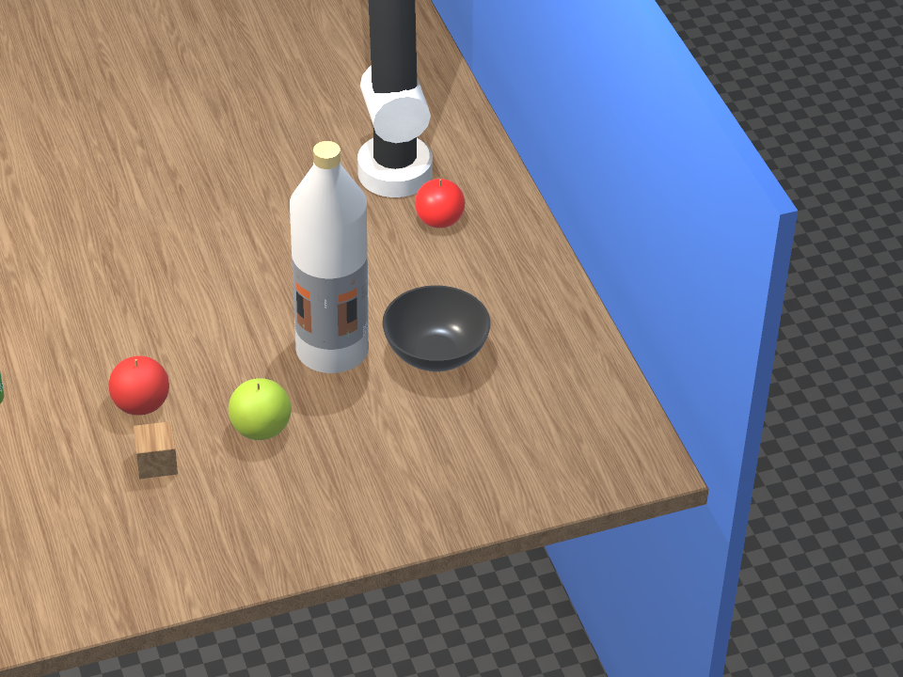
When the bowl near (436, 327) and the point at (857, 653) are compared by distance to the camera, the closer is the bowl near (436, 327).
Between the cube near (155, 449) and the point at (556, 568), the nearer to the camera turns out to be the cube near (155, 449).
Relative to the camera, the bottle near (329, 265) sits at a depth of 265 cm.
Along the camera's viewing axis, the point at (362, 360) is 279 cm out.
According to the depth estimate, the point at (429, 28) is 326 cm from the camera.
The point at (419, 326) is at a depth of 282 cm.
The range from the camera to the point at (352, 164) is 305 cm.
